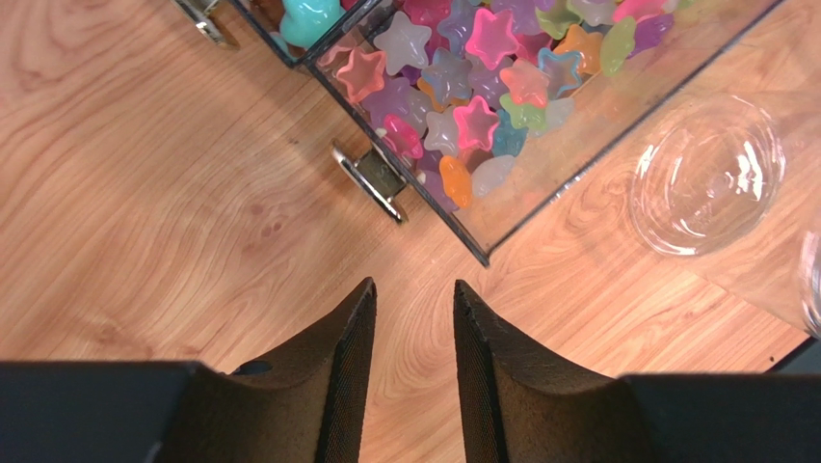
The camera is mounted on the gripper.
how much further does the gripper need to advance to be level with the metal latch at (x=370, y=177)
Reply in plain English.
Around 40 millimetres forward.
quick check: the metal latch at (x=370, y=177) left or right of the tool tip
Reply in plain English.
Easy: left.
